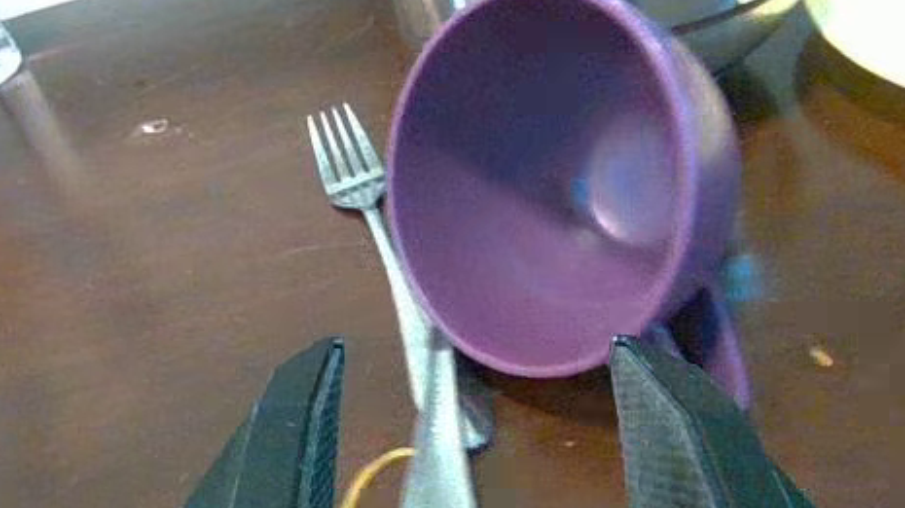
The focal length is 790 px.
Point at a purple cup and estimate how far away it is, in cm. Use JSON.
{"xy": [567, 168], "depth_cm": 21.4}
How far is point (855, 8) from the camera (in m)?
0.27
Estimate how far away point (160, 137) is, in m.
0.37
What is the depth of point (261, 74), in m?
0.40
